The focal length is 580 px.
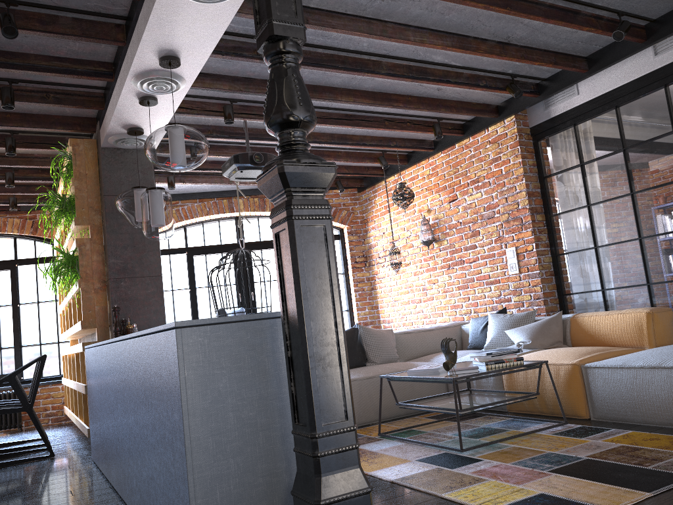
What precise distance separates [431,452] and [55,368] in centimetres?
4275

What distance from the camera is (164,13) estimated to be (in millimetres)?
2921

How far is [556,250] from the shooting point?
5.48 metres

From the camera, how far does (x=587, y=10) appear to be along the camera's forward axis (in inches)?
159

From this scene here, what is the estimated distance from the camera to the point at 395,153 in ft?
22.9

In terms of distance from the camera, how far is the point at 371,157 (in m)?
6.79

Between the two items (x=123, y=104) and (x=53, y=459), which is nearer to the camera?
(x=123, y=104)

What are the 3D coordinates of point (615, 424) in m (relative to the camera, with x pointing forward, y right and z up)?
(3.48, 1.66, -1.00)

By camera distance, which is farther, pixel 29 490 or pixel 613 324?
pixel 613 324

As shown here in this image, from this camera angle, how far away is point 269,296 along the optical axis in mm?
45373

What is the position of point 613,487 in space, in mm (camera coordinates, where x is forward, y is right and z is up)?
(2314, 1100, -918)

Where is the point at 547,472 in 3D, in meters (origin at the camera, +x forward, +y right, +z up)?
(2.63, 0.95, -0.97)

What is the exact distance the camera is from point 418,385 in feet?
15.4

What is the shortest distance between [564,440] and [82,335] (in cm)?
452

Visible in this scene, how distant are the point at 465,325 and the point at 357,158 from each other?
226 cm

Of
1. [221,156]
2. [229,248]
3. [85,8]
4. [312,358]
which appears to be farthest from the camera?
[229,248]

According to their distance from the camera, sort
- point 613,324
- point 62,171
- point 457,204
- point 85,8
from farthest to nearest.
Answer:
point 457,204 → point 62,171 → point 613,324 → point 85,8

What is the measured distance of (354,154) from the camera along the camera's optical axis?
21.9 ft

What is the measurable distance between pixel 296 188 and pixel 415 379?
2.19 metres

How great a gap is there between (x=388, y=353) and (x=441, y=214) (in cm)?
210

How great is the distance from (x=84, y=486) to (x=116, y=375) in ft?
3.09

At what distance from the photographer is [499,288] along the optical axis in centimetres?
586

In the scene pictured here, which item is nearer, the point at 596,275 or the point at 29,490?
the point at 29,490
